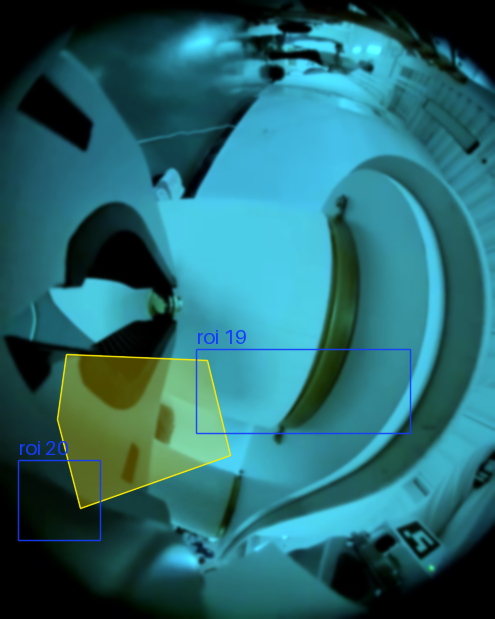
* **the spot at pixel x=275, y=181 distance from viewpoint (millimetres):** 681
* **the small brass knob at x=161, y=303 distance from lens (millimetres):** 98
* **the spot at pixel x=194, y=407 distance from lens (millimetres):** 664
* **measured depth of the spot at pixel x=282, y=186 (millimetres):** 674
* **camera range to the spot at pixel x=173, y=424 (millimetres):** 661
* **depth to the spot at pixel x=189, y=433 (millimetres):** 656
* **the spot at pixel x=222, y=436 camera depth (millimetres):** 635
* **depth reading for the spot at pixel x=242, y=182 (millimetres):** 702
